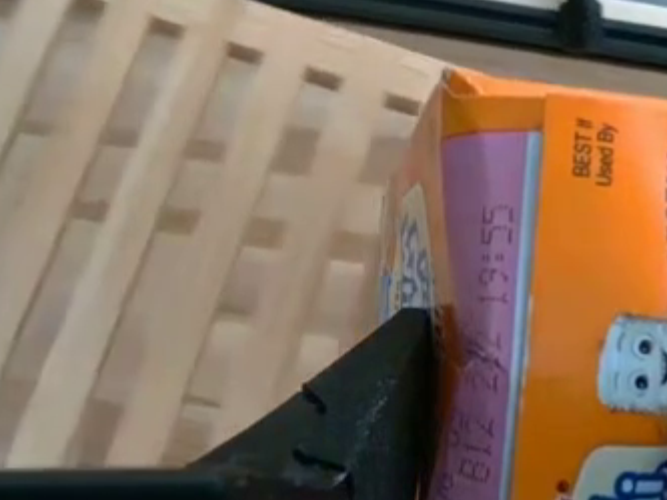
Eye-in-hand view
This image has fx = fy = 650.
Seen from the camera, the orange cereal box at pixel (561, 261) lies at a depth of 2.9 in.
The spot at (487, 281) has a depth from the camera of 3.0 in.
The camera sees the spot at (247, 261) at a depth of 8.3 in.
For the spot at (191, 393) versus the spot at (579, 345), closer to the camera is the spot at (579, 345).
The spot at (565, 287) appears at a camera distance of 2.9 in.
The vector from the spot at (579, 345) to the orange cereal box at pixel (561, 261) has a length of 0.4 in.
